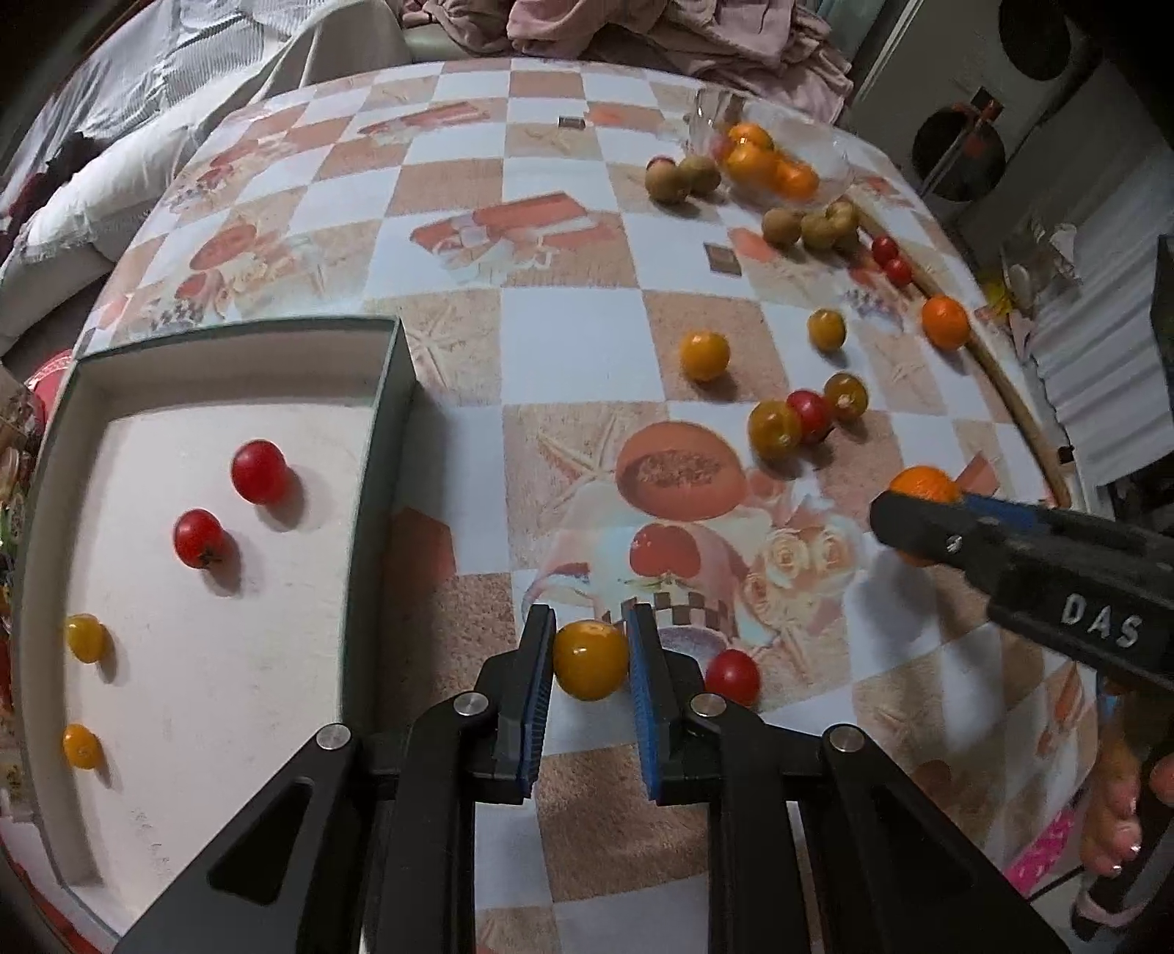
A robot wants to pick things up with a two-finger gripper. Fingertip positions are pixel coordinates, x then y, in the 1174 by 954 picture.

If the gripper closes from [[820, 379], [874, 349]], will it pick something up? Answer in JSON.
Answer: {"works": false, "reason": "misses"}

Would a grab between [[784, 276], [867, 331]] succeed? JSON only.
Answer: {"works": false, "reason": "misses"}

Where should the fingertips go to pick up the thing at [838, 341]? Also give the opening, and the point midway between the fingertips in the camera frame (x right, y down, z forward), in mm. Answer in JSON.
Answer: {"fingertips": [[791, 308], [850, 365]], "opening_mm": 43, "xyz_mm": [121, -86, 205]}

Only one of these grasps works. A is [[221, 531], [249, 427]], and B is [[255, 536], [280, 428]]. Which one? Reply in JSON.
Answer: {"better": "B", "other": "slips"}

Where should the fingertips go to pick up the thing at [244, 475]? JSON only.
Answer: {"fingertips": [[227, 485], [312, 472]]}

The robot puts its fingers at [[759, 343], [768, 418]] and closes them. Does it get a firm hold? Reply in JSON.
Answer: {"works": false, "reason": "misses"}

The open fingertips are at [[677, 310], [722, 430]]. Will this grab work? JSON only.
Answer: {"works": true}

